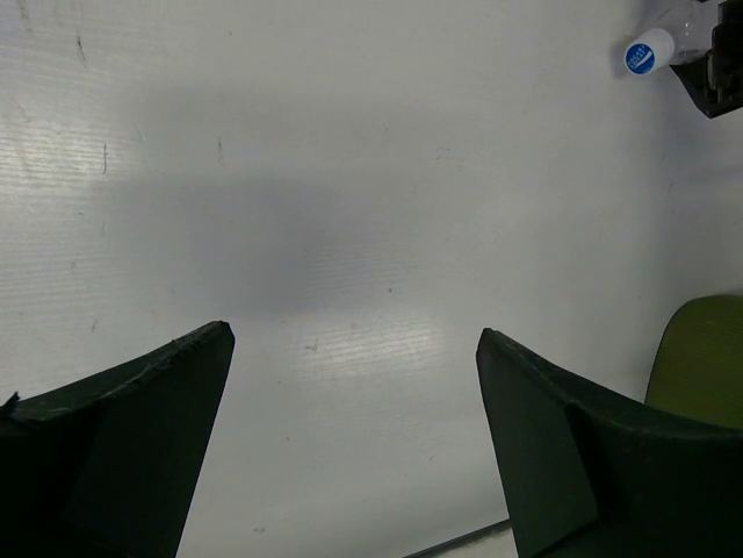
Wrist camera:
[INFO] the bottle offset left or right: 0.264 metres to the right
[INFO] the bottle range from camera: 0.382 metres
